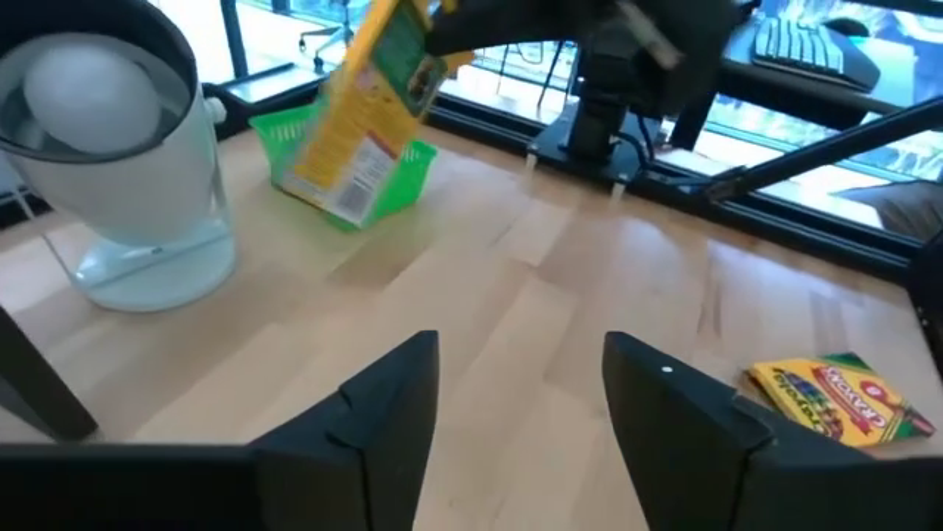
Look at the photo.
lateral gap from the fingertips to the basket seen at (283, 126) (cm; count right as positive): -20.3
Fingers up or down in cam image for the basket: up
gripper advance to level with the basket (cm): 39.5
